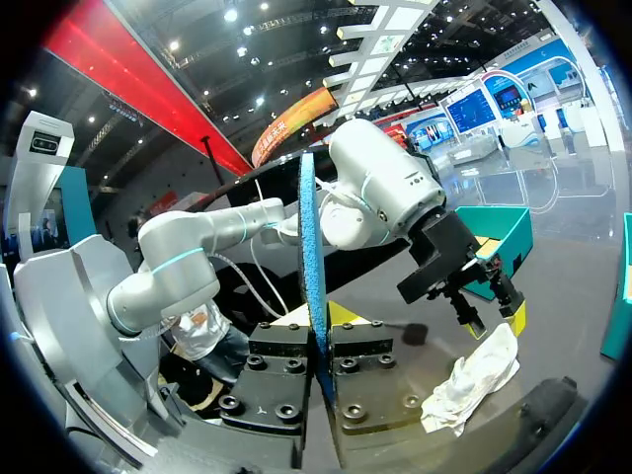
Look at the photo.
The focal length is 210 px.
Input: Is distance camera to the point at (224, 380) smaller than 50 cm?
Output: no
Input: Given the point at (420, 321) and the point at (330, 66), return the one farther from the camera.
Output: the point at (330, 66)
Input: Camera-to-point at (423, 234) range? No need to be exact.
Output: ~22 cm
